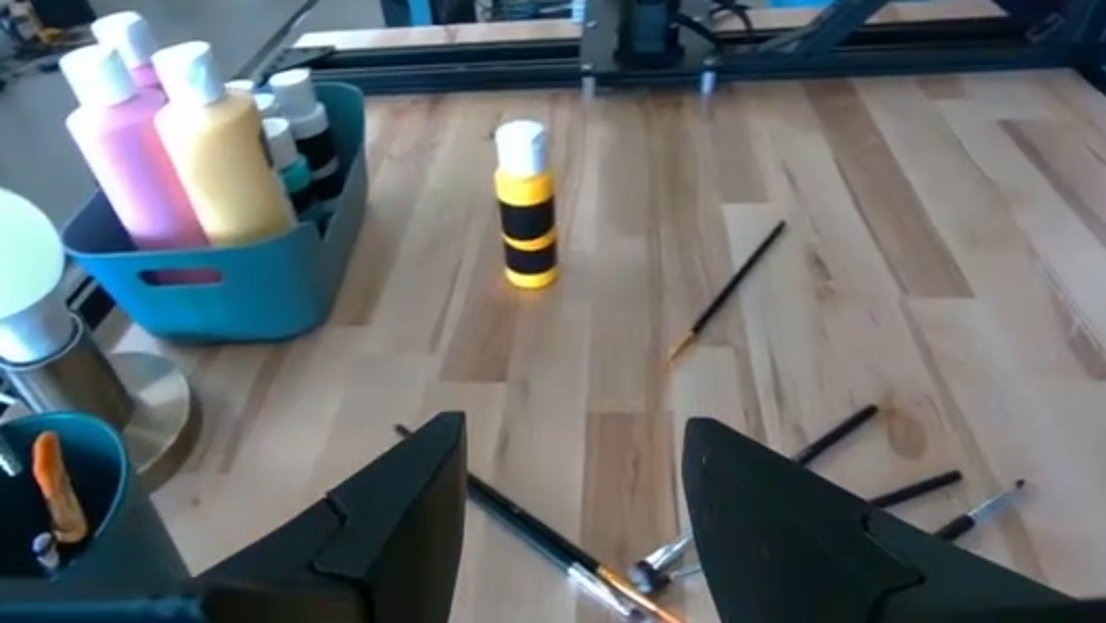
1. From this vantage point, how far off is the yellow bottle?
About 32.8cm
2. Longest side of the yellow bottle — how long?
About 10.1cm
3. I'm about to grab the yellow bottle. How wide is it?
About 4.7cm
